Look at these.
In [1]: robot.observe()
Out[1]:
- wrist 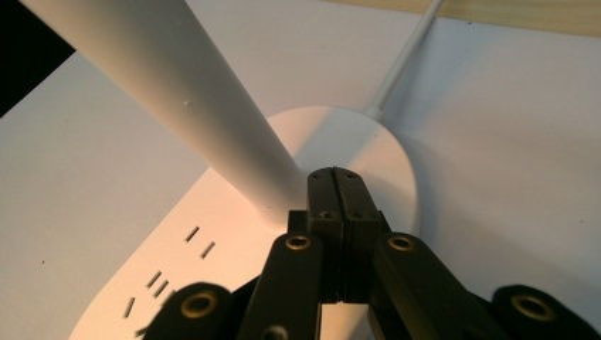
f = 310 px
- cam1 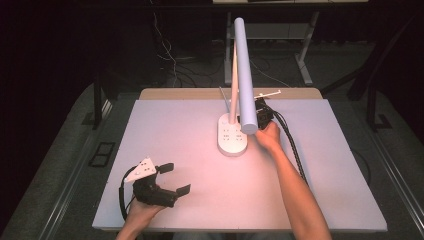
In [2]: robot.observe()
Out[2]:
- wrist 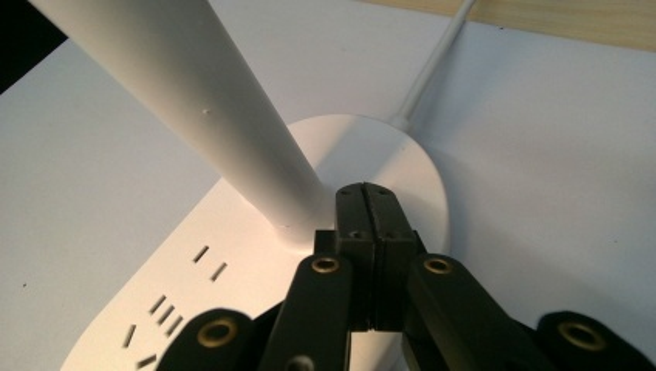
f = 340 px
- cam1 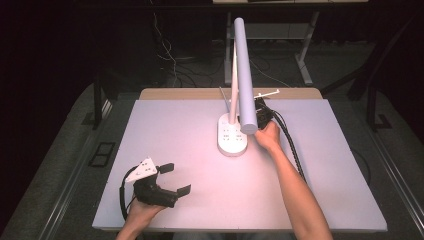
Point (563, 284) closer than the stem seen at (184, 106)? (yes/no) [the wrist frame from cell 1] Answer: No.
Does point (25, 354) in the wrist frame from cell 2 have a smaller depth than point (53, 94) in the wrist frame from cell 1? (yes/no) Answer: Yes.
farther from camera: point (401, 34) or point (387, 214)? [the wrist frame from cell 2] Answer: Point (401, 34).
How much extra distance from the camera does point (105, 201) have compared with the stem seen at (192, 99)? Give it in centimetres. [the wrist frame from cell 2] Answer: 15.1 cm.
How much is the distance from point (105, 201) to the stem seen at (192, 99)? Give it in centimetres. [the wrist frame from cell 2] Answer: 19.3 cm.
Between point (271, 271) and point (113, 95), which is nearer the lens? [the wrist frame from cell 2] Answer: Point (271, 271).
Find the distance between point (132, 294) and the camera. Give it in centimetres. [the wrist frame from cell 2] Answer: 13.6 cm.
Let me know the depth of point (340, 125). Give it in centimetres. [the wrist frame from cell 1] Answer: 14.0 cm.
